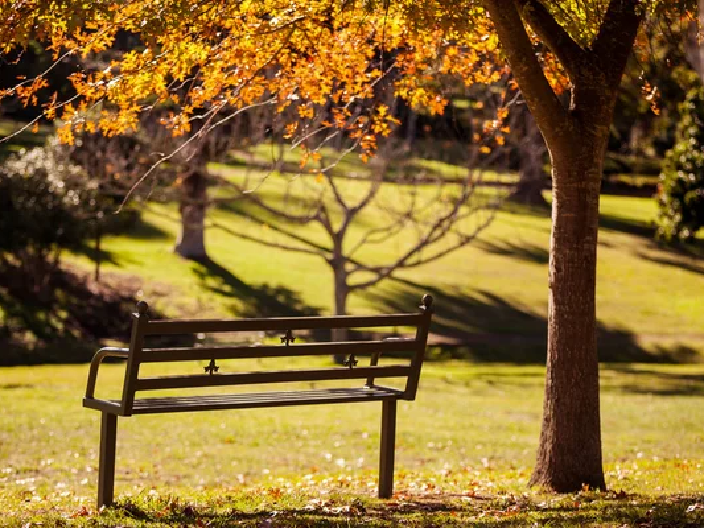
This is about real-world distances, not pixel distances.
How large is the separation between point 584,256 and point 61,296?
21594mm

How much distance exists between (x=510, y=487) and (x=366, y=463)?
390 centimetres

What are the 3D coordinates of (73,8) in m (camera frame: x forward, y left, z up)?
(7.30, 1.86, 1.70)

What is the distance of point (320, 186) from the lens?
37495 mm

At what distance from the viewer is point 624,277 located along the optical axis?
34641 millimetres

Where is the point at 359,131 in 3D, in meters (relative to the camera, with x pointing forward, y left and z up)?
(9.43, -0.07, 1.14)

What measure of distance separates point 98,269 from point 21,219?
3.67 metres

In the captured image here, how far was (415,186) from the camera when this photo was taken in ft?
78.6

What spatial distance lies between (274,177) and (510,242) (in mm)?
10023

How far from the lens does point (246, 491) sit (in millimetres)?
7984

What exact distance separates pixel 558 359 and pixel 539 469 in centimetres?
82

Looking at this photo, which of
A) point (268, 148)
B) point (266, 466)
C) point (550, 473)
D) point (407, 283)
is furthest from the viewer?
point (268, 148)

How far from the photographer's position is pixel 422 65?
383 inches

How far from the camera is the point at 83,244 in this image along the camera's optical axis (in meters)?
31.2

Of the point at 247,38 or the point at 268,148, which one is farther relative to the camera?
the point at 268,148

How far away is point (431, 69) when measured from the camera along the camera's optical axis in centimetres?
1037

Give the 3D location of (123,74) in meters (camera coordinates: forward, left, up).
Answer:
(7.91, 1.65, 1.37)

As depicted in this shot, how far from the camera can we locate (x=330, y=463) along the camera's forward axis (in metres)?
11.8

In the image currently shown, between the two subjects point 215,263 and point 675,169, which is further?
point 215,263

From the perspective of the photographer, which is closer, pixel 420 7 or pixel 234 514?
pixel 234 514

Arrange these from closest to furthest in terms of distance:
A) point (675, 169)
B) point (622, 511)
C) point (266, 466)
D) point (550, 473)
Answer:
point (622, 511), point (550, 473), point (266, 466), point (675, 169)

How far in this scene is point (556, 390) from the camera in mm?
7699

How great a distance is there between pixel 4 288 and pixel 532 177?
13.2 m
